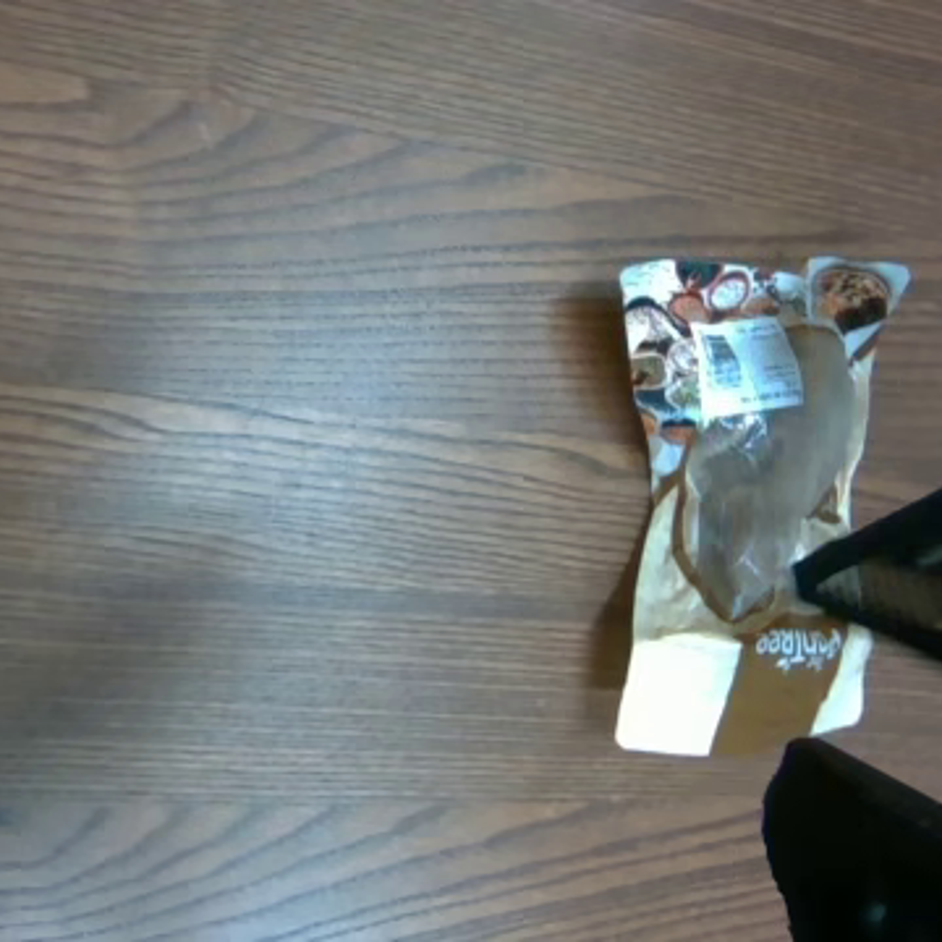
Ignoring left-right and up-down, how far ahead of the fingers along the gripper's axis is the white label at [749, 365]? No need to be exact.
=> About 28 centimetres.
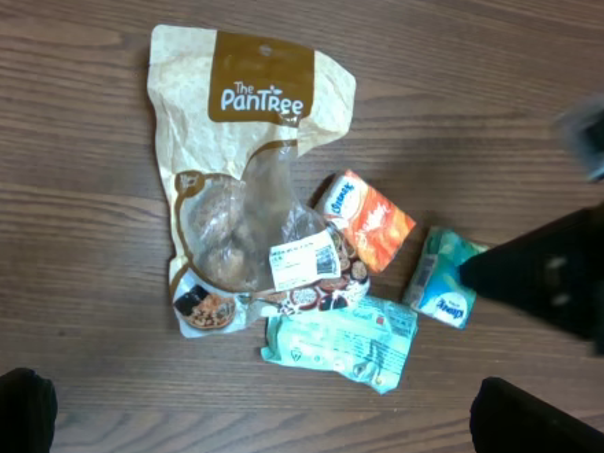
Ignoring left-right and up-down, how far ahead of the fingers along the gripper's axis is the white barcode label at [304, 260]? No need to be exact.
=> About 20 centimetres.
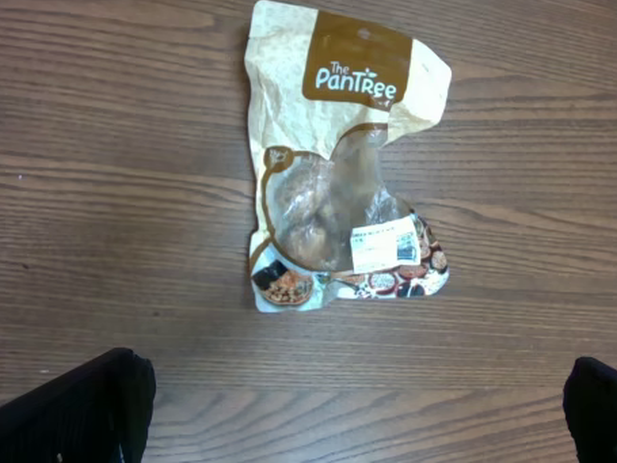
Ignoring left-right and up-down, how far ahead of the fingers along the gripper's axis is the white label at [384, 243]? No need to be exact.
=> About 20 centimetres.
